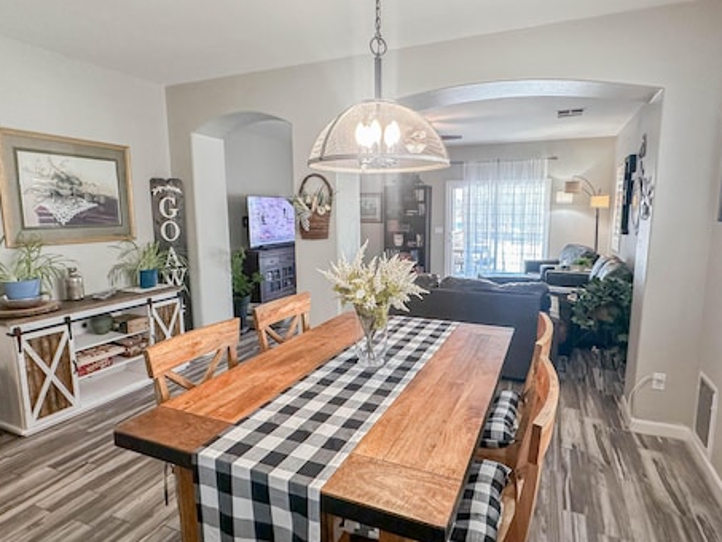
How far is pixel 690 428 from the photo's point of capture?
2.46 metres

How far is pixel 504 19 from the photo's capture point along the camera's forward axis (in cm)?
249

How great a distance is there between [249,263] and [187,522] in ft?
14.5

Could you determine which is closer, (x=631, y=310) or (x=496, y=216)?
(x=631, y=310)

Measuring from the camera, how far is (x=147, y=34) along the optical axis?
2856 mm

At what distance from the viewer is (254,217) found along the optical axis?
562 cm

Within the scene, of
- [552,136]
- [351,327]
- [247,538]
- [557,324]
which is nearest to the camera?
[247,538]

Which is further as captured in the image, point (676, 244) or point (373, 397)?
point (676, 244)

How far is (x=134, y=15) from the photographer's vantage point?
259cm

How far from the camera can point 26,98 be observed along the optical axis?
10.1ft

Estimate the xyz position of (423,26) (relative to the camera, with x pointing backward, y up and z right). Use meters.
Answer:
(-2.62, 1.55, 0.40)

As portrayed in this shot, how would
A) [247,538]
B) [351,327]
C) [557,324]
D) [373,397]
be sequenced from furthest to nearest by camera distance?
1. [557,324]
2. [351,327]
3. [373,397]
4. [247,538]

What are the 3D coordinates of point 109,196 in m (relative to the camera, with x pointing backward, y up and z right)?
(-3.63, 0.62, -2.08)

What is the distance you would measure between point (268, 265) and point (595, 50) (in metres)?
4.37

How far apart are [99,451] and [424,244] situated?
581 cm

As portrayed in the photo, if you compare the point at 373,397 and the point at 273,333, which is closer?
the point at 373,397

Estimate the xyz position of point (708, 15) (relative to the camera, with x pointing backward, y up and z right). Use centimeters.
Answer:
(-217, 141, 192)

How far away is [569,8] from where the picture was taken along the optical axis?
2.33 meters

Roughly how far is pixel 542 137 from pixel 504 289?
405 centimetres

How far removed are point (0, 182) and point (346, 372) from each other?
9.39 feet

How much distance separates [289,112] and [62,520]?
116 inches

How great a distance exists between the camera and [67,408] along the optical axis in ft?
9.87

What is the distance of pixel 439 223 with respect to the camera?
7.49 metres
